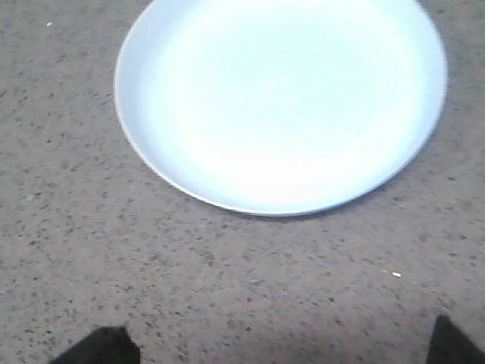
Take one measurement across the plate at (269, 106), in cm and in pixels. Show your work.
True size ≈ 17.8 cm
Edges: (117, 108), (440, 108)
Apparent size = 440 - 117 = 323 px
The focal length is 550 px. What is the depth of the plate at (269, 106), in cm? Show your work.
Distance from the camera = focal length * true size / apparent size = 550 * 17.8 / 323 = 30.3 cm
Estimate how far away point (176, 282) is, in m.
0.284
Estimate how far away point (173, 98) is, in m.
0.334
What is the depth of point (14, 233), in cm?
30.5
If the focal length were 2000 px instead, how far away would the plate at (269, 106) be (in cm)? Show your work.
Distance from the camera = focal length * true size / apparent size = 2000 * 17.8 / 323 = 110.2 cm
